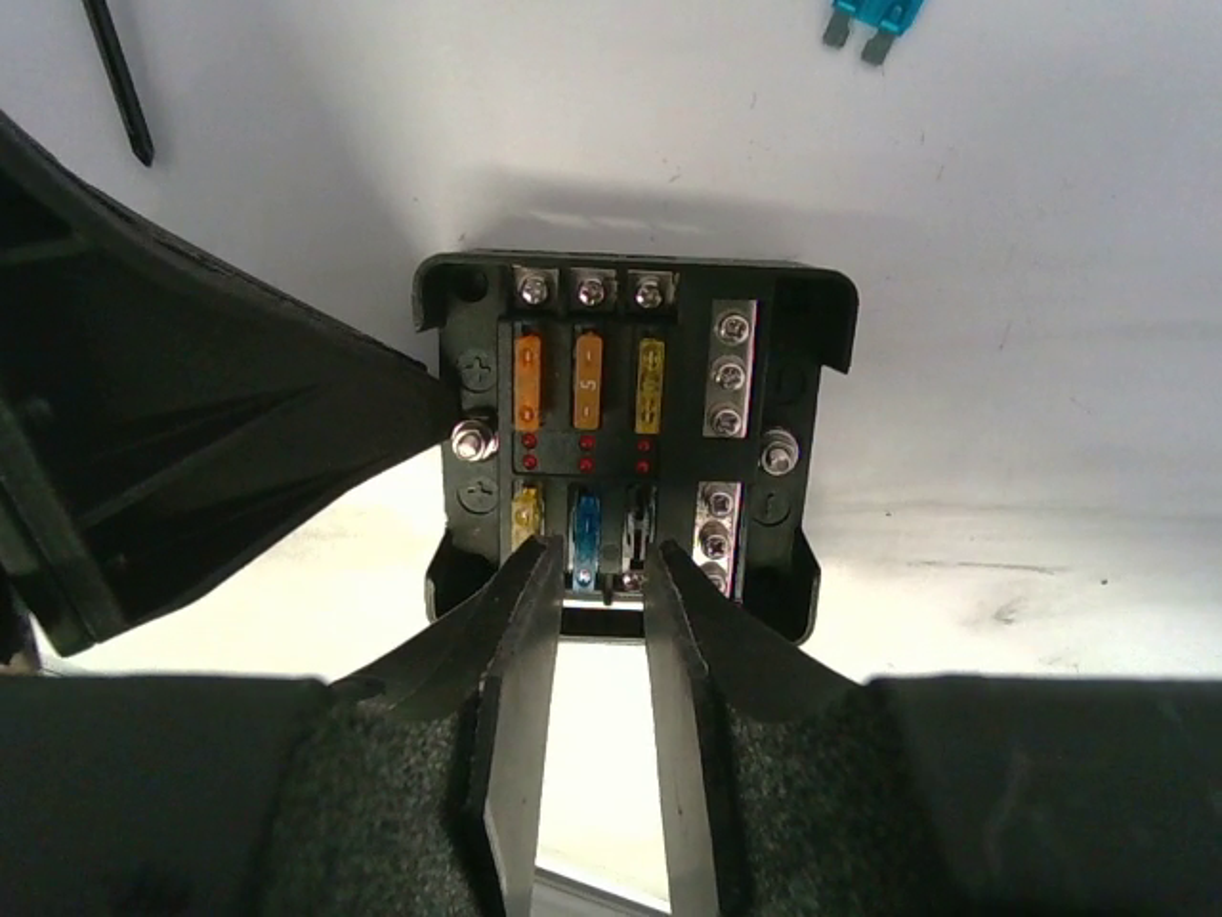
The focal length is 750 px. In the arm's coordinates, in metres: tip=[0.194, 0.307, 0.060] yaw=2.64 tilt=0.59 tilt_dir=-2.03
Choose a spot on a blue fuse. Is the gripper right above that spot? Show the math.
Blue fuse: pixel (587, 511)
Going straight down, the gripper lands at: (595, 510)
Gap right in the picture ≈ -0.001 m
Gap up in the picture ≈ 0.000 m
Picture right, in the arm's axes = (cos(yaw), sin(yaw)) = (cos(2.64), sin(2.64)) = (-0.877, 0.481)
Picture up, in the arm's axes = (-sin(yaw), cos(yaw)) = (-0.481, -0.877)
Move = gap right * picture right + gap up * picture up = -0.001 * (-0.877, 0.481) + 0.000 * (-0.481, -0.877) = (0.001, 0.000) m
Target = tip + move = (0.194, 0.307) + (0.001, 0.000) = (0.195, 0.307) m
Length of the move = sqrt(0.001^2 + 0.000^2) = 0.001 m
Lined up (within 0.02 m)? 0.001 < 0.02, so yes
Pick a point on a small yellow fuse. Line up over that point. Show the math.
Small yellow fuse: pixel (652, 358)
Going straight down, the gripper lands at: (595, 510)
Gap right in the picture ≈ 0.013 m
Gap up in the picture ≈ 0.036 m
Picture right, in the arm's axes = (cos(yaw), sin(yaw)) = (cos(2.64), sin(2.64)) = (-0.877, 0.481)
Picture up, in the arm's axes = (-sin(yaw), cos(yaw)) = (-0.481, -0.877)
Move = gap right * picture right + gap up * picture up = 0.013 * (-0.877, 0.481) + 0.036 * (-0.481, -0.877) = (-0.029, -0.025) m
Target = tip + move = (0.194, 0.307) + (-0.029, -0.025) = (0.165, 0.282) m
Length of the move = sqrt((-0.029)^2 + (-0.025)^2) = 0.038 m
Lined up to begin with (within 0.02 m)? 0.038 >= 0.02, so no
